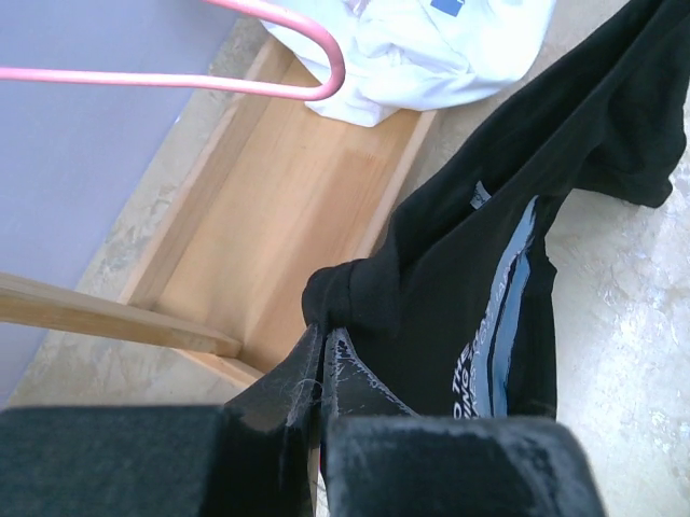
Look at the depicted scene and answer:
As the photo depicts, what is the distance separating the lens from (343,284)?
0.493 ft

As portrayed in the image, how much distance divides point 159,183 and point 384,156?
29.8cm

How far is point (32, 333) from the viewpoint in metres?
0.503

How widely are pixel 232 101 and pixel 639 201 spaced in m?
0.464

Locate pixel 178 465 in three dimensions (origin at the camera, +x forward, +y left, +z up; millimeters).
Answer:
(31, 13, -15)

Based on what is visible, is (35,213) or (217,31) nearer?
(35,213)

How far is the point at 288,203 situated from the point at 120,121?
8.94 inches

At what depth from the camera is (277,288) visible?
1.573ft

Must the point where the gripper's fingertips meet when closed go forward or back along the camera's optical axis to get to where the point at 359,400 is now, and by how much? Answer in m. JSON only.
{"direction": "back", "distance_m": 0.067}

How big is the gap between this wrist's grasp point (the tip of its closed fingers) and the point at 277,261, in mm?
349

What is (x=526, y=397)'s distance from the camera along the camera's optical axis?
39.9cm

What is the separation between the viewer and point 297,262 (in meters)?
0.484

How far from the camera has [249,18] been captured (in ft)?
1.958

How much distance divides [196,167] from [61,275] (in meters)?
0.218

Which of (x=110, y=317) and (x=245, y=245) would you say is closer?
(x=110, y=317)

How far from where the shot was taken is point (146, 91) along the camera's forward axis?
1.697 ft

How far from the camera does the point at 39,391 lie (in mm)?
500

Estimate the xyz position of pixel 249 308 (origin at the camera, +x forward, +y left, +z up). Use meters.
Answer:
(0.478, 0.115, -0.053)

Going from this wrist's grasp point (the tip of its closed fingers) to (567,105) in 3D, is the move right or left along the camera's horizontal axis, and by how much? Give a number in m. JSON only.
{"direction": "right", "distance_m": 0.119}

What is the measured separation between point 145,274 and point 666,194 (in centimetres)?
55.3

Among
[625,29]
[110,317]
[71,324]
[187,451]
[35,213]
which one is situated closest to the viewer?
[187,451]

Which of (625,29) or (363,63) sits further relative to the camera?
(363,63)

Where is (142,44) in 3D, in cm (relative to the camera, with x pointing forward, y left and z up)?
(48.9, 24.5, 25.6)

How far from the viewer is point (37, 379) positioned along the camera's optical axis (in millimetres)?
505

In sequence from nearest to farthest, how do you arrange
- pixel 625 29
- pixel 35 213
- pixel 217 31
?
pixel 625 29 < pixel 35 213 < pixel 217 31

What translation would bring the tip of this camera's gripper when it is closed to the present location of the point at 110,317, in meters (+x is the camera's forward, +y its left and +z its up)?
(0.130, 0.153, -0.012)

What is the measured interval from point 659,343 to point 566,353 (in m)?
0.088
